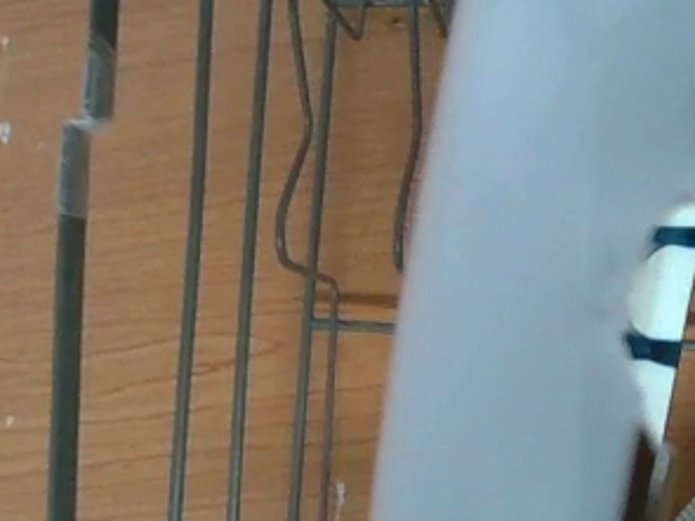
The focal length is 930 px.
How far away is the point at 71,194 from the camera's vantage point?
1.142ft

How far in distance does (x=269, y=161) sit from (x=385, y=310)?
0.219ft

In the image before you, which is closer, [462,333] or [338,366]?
[462,333]

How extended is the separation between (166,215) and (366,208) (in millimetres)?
74

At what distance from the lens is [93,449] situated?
34.1cm

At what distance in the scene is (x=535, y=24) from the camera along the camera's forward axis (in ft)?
0.182

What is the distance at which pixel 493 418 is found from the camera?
0.056 metres

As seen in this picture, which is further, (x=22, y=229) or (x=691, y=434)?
(x=22, y=229)

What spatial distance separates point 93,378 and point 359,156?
0.127 m

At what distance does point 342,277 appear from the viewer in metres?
0.318

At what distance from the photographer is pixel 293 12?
325 mm

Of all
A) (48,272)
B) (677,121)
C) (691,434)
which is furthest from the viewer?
(48,272)

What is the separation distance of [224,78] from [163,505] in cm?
15.3

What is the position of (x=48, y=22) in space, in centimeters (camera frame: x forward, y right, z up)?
(35.5, -11.1, 8.9)

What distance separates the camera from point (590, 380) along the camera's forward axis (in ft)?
0.178

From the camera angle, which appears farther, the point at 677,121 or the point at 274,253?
the point at 274,253

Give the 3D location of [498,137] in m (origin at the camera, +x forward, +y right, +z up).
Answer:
(0.056, 0.009, 0.007)

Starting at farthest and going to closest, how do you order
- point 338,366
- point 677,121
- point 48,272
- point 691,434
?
point 48,272 > point 338,366 > point 691,434 > point 677,121

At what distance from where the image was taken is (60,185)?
0.349 metres

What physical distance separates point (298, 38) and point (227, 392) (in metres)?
0.126

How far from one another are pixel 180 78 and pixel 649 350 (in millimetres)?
303

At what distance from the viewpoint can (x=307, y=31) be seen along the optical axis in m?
0.326

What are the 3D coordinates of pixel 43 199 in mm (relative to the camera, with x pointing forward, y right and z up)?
(352, -112, 22)
